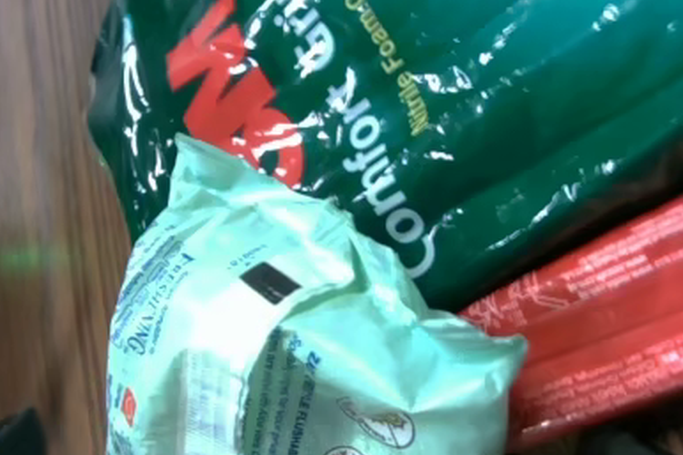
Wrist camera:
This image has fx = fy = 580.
Would the green glove pack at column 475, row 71 need to be nudged right or left to be horizontally centred in the image?
[A] right
[B] left
Answer: [B]
Which horizontal direction in the frame leads the green glove pack to the teal packet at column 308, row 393?
[A] left
[B] right
Answer: [A]
Compared to the teal packet, is the green glove pack down or up on screen?
[A] up
[B] down
Answer: [A]
After the gripper moves 2 inches in its pointing direction, are the fingertips short of the point level with the green glove pack?
[A] No
[B] Yes
Answer: [A]
